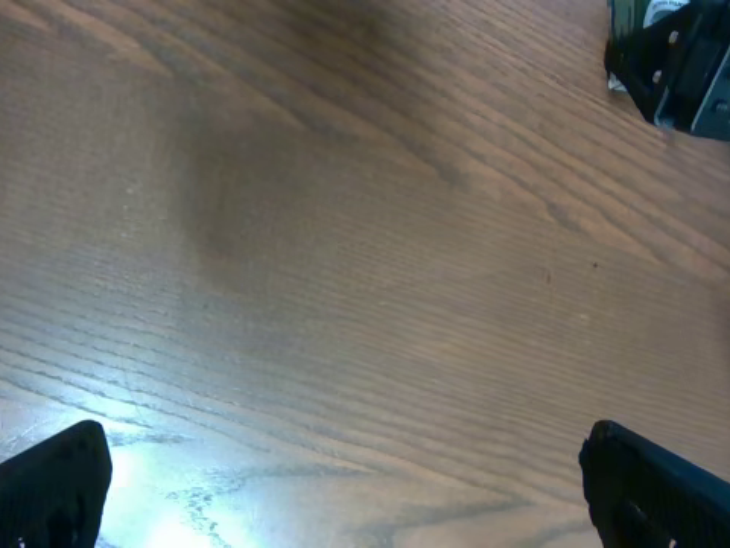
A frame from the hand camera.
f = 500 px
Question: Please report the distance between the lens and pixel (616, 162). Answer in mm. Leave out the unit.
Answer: 349

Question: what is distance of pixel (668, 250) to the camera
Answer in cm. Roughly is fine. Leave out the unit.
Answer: 37

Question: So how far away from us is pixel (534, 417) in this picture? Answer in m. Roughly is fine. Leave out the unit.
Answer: 0.33

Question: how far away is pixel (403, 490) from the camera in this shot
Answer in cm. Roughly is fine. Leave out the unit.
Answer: 30

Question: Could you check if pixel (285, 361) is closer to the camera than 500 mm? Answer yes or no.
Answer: yes

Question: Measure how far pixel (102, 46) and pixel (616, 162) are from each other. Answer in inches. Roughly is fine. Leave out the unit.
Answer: 13

